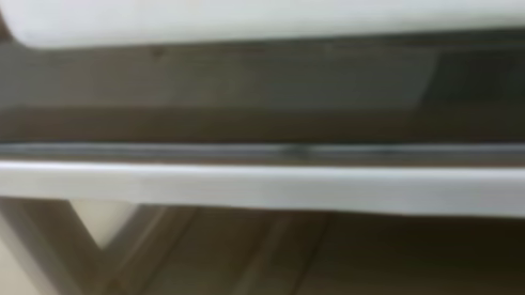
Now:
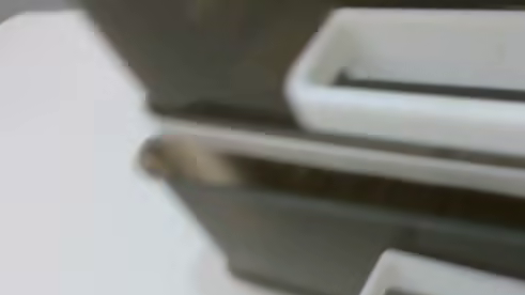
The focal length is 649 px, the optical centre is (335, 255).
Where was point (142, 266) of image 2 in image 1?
out of view
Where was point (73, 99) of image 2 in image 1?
out of view
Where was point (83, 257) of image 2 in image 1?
out of view
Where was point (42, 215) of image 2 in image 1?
out of view
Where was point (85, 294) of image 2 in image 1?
out of view
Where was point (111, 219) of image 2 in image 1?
out of view
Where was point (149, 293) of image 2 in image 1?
out of view
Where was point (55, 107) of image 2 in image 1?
out of view
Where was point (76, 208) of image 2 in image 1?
out of view
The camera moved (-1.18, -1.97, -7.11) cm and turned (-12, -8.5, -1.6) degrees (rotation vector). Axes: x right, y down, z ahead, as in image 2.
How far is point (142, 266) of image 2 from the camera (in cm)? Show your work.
Match in image 1: out of view, so can't triangulate
Depth ≈ 34.9 cm
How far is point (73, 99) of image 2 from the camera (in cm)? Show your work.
Match in image 1: out of view, so can't triangulate
Depth ≈ 45.7 cm
